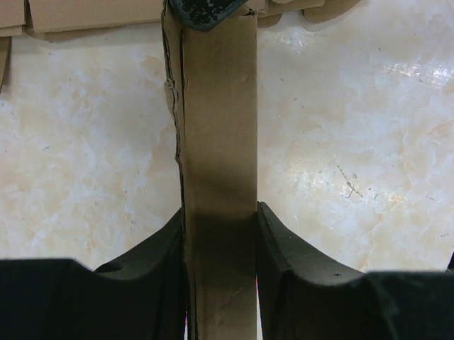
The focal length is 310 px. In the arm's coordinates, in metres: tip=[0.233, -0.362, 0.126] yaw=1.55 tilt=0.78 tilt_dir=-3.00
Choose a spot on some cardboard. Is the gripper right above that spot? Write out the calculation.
Cardboard: pixel (211, 86)
Where the gripper would land: (225, 209)
Offset right in the image: about -0.002 m
Offset up in the image: about 0.054 m
Image right, in the arm's axes = (cos(yaw), sin(yaw)) = (cos(1.55), sin(1.55)) = (0.021, 1.000)
Image up, in the arm's axes = (-sin(yaw), cos(yaw)) = (-1.000, 0.021)
Move = offset right * image right + offset up * image up = -0.002 * (0.021, 1.000) + 0.054 * (-1.000, 0.021) = (-0.054, -0.001) m
New position = tip + move = (0.233, -0.362) + (-0.054, -0.001) = (0.179, -0.363) m
Length of the move = sqrt((-0.054)^2 + (-0.001)^2) = 0.054 m
Lined up (within 0.02 m)? 0.054 >= 0.02, so no
